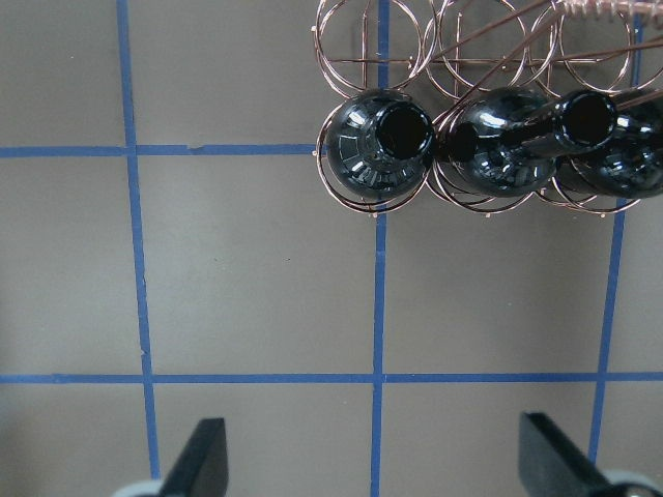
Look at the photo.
The spot at pixel x=149, y=22 and the spot at pixel x=582, y=228: distance in meters? Leave out the unit. 0.464
How far from the spot at pixel x=345, y=433 is the spot at pixel x=232, y=290 in meters? Leave out the unit. 0.199
Measure the straight-line distance from the spot at pixel x=380, y=256 to the spot at pixel x=16, y=384. I need it in meters. Leave out the unit. 0.413
Give me the depth of the spot at pixel x=232, y=290. I need it in meters. Leave out the unit. 0.492
camera to the spot at pixel x=291, y=59 distance pls
I need it in meters. Leave out the unit. 0.451
From the camera, how far is the spot at pixel x=149, y=22 in meters? Leave out the unit. 0.444
Quick one: depth of the spot at pixel x=380, y=256 in meters? Leave out the unit. 0.486
Determine whether the spot at pixel x=582, y=228 is positioned at a distance of less than 0.2 metres from the camera. Return a boolean. False
